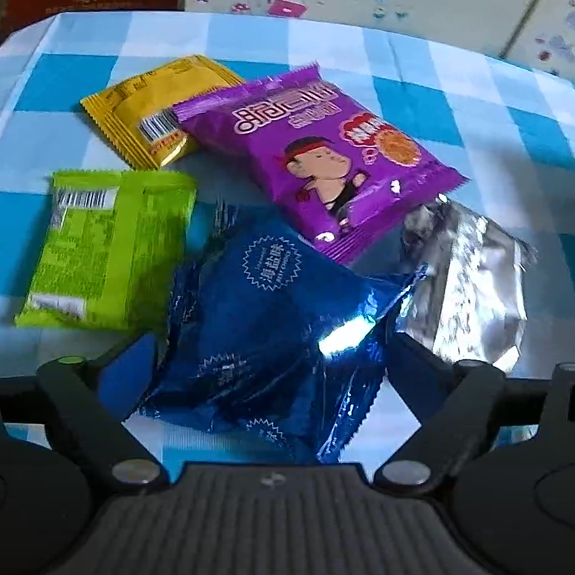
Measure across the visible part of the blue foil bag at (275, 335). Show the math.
True size ≈ 6.3 cm
Edge pixels: (246, 429), (305, 242)
Size in the image = √((305 − 246)² + (429 − 242)²) = 196 px
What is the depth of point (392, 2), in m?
0.293
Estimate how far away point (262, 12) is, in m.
0.299
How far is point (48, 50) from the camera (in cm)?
25.7
